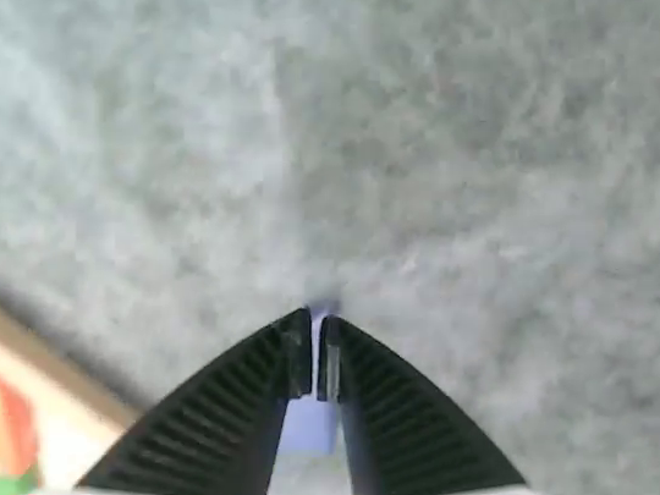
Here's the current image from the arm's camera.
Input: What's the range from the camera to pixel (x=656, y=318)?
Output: Around 0.140 m
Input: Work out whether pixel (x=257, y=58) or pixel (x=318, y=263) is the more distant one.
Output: Pixel (x=318, y=263)
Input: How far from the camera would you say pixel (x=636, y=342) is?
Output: Around 0.144 m
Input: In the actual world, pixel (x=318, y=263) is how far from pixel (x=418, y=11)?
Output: Around 0.063 m
